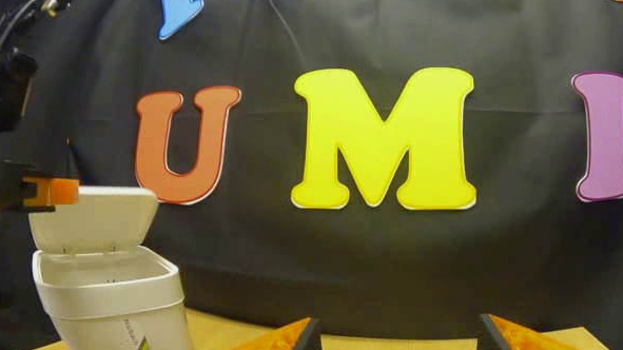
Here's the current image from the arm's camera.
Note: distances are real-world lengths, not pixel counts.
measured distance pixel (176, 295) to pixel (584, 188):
79 centimetres
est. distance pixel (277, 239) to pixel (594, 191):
72 centimetres
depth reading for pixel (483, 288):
64 centimetres
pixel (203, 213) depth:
81 centimetres
